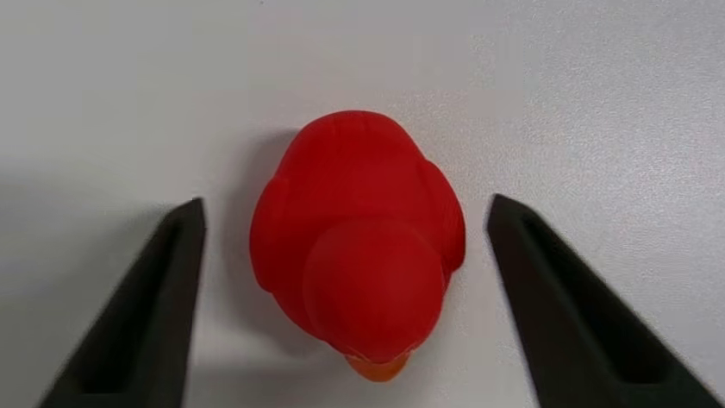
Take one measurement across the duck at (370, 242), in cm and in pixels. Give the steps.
Physical size ≈ 4.3 cm
Edge pixels: (276, 169), (443, 299)
Apparent size = √((443 − 276)² + (299 − 169)²) = 212 px
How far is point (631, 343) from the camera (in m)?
0.09
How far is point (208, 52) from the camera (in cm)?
13.3
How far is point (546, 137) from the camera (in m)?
0.13
